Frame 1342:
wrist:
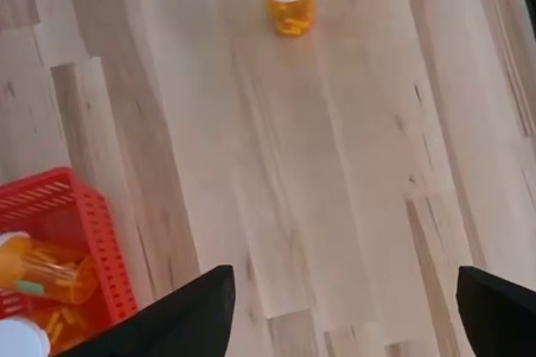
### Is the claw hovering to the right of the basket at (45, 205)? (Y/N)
Y

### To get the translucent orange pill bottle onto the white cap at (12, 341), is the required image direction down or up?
down

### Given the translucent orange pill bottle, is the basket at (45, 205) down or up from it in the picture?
down

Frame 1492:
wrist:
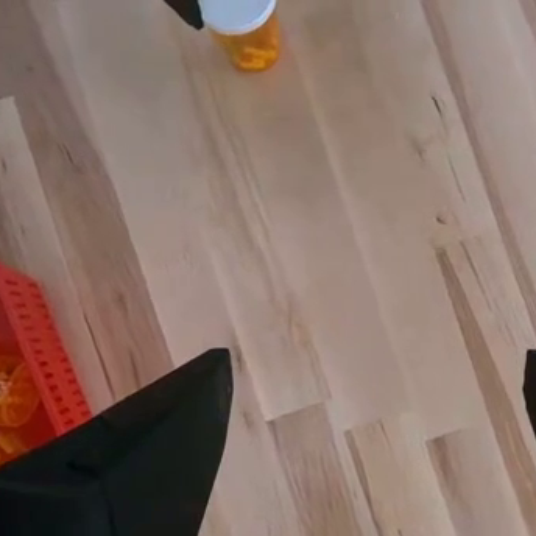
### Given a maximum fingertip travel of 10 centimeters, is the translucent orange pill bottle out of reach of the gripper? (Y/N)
Y

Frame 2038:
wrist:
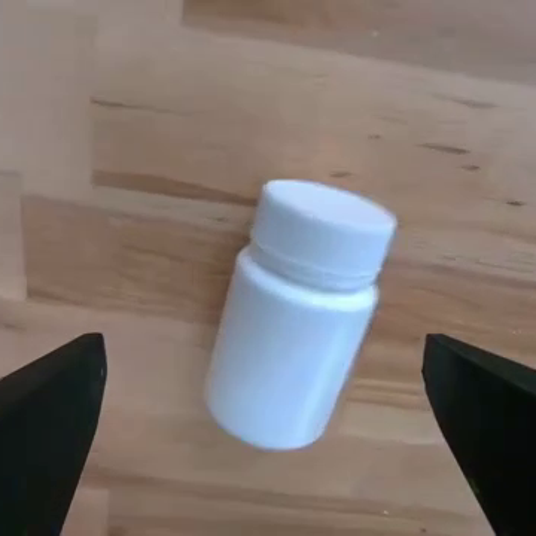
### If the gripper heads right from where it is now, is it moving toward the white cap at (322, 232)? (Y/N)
Y

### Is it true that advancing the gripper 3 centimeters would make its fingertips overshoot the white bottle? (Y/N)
Y

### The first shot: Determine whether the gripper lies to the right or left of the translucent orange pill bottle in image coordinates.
right

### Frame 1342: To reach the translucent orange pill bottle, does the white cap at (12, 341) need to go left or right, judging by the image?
right

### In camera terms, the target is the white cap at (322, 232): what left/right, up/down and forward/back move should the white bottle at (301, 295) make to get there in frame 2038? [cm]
right: 0.4, up: 1.5, back: 0.5

